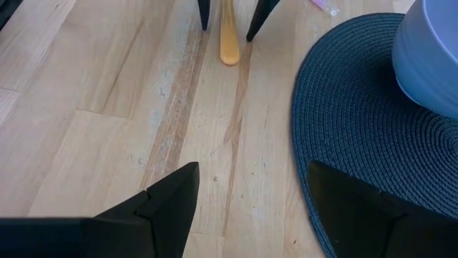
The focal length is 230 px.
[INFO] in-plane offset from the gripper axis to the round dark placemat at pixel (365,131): Right by 12 centimeters; down by 3 centimeters
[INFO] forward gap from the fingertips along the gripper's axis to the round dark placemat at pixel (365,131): 12 centimeters
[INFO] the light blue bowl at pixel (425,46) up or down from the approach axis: Up
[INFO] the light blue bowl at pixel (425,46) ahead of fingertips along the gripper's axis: 11 centimeters
